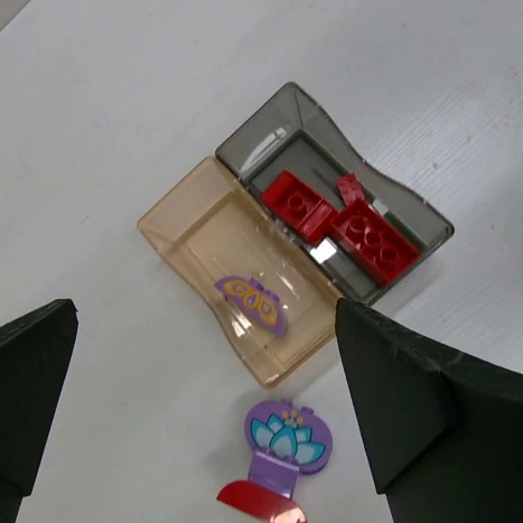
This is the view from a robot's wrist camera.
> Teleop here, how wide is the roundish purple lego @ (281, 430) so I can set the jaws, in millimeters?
I'd estimate 38mm.
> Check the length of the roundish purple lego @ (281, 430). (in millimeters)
I'd guess 62mm.
